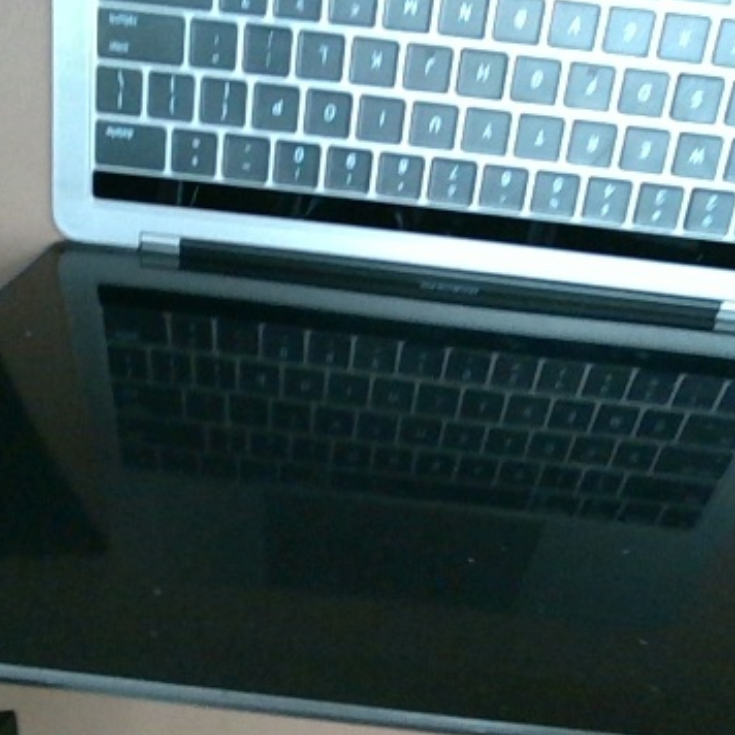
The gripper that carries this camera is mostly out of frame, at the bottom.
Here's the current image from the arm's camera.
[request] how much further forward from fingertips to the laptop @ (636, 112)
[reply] around 129 millimeters
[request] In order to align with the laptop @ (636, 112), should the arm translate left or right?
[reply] right
